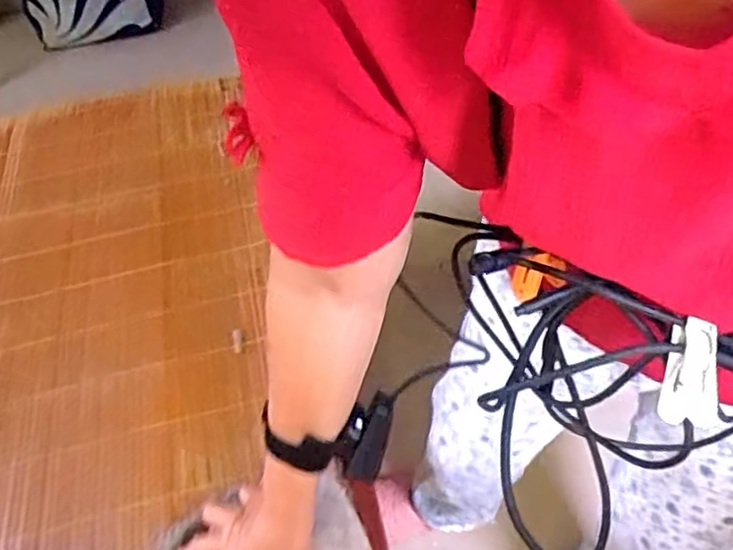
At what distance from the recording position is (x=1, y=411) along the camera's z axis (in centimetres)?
77.3

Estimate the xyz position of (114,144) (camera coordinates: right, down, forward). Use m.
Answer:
(-0.391, -0.208, 1.043)

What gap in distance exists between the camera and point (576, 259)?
0.33 m

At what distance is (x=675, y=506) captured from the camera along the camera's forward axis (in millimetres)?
603

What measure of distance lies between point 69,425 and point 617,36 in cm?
72.5

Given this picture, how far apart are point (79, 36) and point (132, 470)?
180.9 cm

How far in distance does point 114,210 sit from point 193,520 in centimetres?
49.2

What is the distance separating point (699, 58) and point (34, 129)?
1114mm

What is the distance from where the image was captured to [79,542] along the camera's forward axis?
0.68 meters

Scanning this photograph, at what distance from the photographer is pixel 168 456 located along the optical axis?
73.5cm

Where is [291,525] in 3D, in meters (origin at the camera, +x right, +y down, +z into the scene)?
(-0.057, 0.196, 0.539)

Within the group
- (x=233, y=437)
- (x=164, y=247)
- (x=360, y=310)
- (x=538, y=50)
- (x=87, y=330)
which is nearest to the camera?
(x=538, y=50)

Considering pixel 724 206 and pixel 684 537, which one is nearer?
pixel 724 206

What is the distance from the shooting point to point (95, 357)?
811mm

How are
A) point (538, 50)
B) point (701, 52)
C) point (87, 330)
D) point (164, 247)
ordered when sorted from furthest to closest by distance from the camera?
point (164, 247) → point (87, 330) → point (538, 50) → point (701, 52)

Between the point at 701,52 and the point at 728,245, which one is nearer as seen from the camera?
the point at 701,52

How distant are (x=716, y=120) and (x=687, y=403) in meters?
0.15

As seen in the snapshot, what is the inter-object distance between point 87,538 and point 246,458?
0.17m

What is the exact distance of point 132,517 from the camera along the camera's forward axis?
2.272ft

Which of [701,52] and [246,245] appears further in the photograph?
[246,245]

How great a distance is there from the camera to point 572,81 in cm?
24.0

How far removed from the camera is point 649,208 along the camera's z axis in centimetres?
27.8

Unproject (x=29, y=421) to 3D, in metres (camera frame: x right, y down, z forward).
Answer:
(-0.369, 0.159, 0.762)
